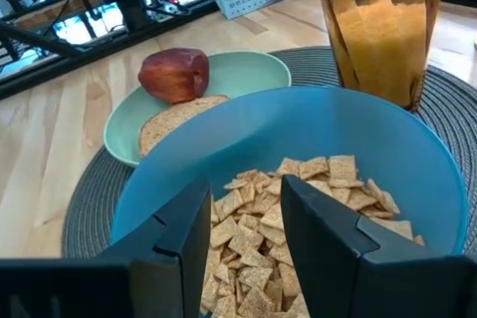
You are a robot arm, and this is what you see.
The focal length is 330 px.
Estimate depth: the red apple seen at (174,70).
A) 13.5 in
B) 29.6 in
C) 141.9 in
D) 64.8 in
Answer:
A)
